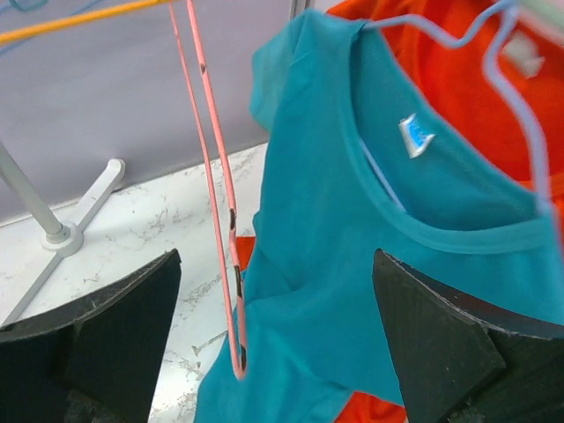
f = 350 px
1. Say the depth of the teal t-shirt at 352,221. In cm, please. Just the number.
31.6
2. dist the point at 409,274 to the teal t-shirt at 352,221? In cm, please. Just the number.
20.5
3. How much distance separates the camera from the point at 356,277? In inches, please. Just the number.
12.1
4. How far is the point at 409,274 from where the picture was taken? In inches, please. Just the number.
4.4
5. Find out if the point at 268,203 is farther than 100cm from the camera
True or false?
False
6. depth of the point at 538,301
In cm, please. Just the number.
17.0
